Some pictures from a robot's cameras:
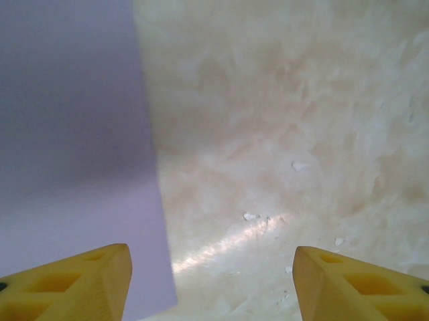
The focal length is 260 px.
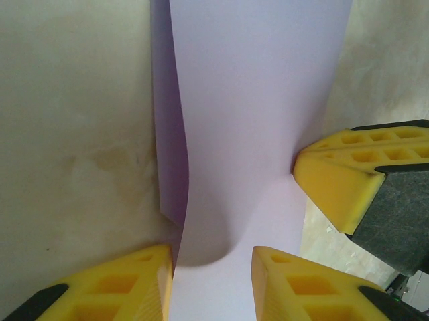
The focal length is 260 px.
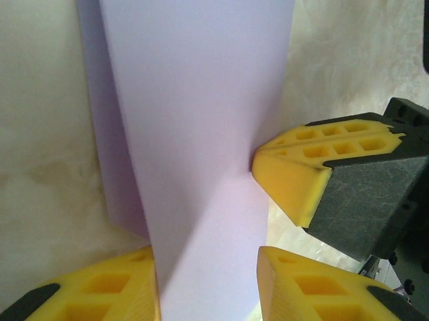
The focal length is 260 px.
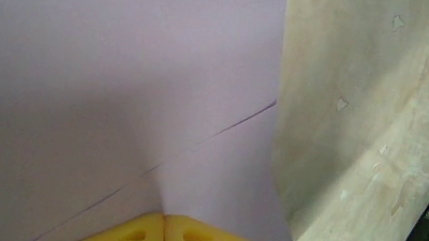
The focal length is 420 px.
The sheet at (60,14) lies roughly 0.06 m from the fingertips.
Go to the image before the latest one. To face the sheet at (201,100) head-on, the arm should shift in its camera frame up.
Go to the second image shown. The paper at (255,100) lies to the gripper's right.
